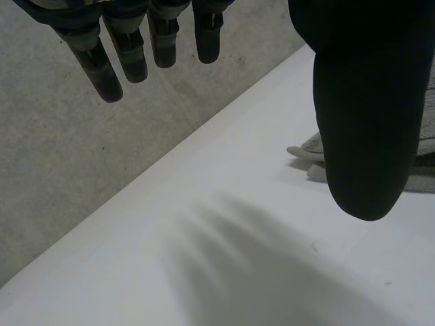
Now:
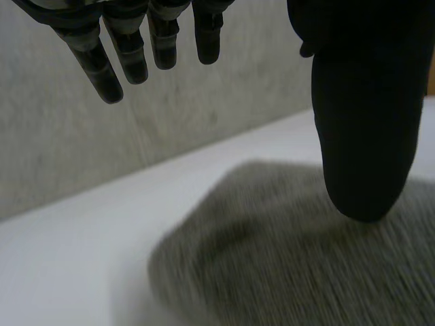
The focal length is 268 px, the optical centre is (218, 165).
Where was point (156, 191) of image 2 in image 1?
[225, 136]
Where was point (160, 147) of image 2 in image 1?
[202, 106]
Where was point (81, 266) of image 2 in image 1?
[206, 199]
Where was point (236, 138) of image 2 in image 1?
[270, 76]
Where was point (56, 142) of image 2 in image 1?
[111, 127]
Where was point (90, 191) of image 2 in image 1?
[155, 163]
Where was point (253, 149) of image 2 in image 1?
[297, 74]
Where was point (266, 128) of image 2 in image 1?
[294, 57]
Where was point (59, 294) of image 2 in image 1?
[205, 219]
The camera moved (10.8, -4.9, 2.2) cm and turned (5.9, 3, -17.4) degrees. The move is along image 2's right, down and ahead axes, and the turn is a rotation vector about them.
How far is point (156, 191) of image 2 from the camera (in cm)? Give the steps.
In image 1: (225, 136)
Lens distortion: small
Corrected for the turn = (225, 136) rotated by (-5.9, -3, 17.4) degrees = (215, 165)
Disparity in x = 215 - 156 = 59 px
Pixels from centre = 215 - 218 = -3 px
Depth = (focal length · move right - pixels from centre · move ahead) / disparity = (268 · 10.8 - (-3) · 2.2) / 59 = (2894.4 - (-6.6)) / 59 = 2901 / 59 = 49.2 cm
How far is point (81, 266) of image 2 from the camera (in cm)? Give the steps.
In image 1: (206, 199)
Lens distortion: small
Corrected for the turn = (206, 199) rotated by (-5.9, -3, 17.4) degrees = (178, 220)
Disparity in x = 178 - 81 = 97 px
Pixels from centre = 178 - 218 = -40 px
Depth = (focal length · move right - pixels from centre · move ahead) / disparity = (268 · 10.8 - (-40) · 2.2) / 97 = (2894.4 - (-88)) / 97 = 2982.4 / 97 = 30.7 cm
